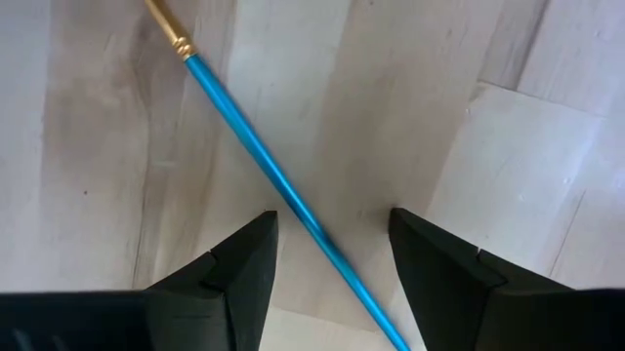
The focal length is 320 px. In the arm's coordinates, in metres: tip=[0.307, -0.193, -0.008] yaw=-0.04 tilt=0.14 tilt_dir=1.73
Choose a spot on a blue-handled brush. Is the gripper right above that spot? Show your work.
Blue-handled brush: pixel (177, 34)
Going straight down, the gripper lands at: (340, 223)
Error right in the picture ≈ -0.053 m
Error up in the picture ≈ 0.062 m
Picture right, in the arm's axes = (cos(yaw), sin(yaw)) = (cos(-0.04), sin(-0.04)) = (0.999, -0.040)
Picture up, in the arm's axes = (-sin(yaw), cos(yaw)) = (0.040, 0.999)
Move = error right · picture right + error up · picture up = -0.053 · (0.999, -0.040) + 0.062 · (0.040, 0.999) = (-0.050, 0.064) m
Target = tip + move = (0.307, -0.193) + (-0.050, 0.064) = (0.257, -0.129) m
Distance to move = √((-0.050)² + 0.064²) = 0.081 m
Lined up (within 0.02 m)? 0.081 ≥ 0.02, so no
